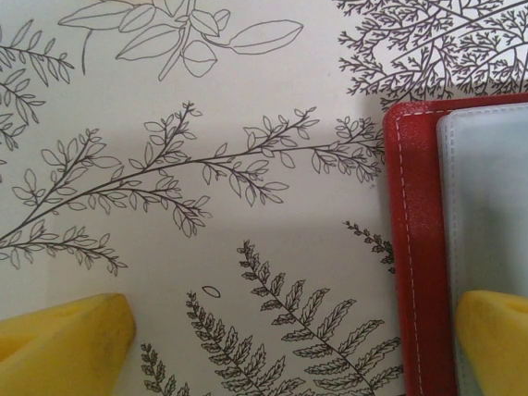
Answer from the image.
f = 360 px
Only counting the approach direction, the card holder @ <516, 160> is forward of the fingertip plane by 13 millimetres.
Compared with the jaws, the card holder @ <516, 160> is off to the right.
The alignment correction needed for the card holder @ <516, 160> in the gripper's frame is 53 millimetres right and 36 millimetres up.
